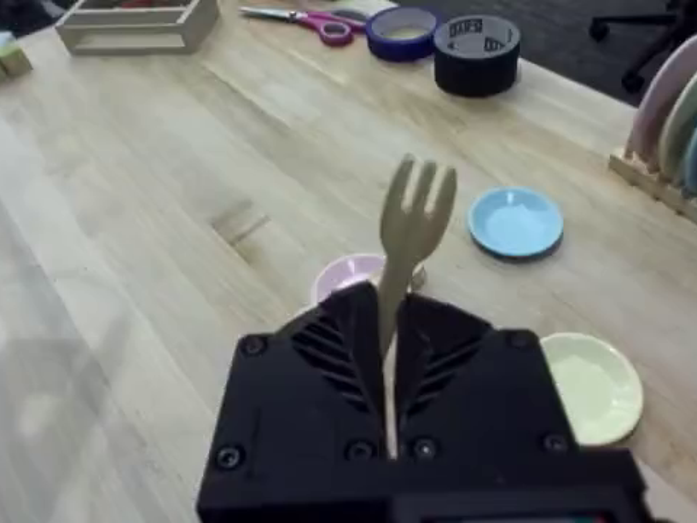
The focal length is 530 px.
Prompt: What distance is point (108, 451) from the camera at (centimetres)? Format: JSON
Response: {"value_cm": 38}

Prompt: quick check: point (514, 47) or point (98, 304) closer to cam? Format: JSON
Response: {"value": "point (98, 304)"}

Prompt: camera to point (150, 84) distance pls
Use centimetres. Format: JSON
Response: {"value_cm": 68}

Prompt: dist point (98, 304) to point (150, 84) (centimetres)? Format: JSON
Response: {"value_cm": 34}

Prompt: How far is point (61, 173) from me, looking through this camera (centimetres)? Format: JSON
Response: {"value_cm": 59}

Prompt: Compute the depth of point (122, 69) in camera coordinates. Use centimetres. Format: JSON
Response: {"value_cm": 72}

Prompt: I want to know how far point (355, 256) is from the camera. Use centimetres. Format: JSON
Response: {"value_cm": 44}

